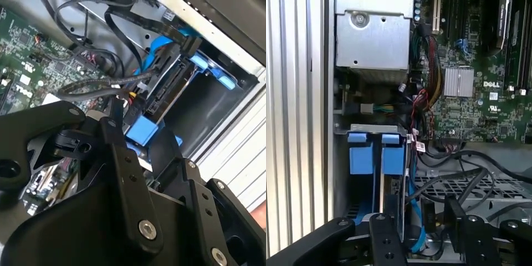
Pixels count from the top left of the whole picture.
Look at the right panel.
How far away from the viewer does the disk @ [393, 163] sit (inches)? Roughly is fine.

The z-distance from the camera to the disk @ [393, 163] is 8 inches.

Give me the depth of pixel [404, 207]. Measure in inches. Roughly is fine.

The camera sees pixel [404, 207] at a depth of 9 inches.

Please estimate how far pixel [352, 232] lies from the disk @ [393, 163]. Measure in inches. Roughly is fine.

distance from pixel [352, 232] to the disk @ [393, 163] is roughly 4 inches

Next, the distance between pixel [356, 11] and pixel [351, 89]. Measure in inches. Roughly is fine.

The direct distance between pixel [356, 11] and pixel [351, 89] works out to 3 inches.

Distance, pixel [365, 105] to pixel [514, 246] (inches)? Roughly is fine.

The 3D distance between pixel [365, 105] and pixel [514, 246] comes to 8 inches.

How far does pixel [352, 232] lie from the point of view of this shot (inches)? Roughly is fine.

The distance between the lens and pixel [352, 232] is 4 inches.

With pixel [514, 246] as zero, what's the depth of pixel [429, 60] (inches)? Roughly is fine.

Pixel [429, 60] is more remote from the camera than pixel [514, 246] by 7 inches.

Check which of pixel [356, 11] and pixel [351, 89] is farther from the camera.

As for pixel [356, 11] and pixel [351, 89], the farther away is pixel [351, 89].

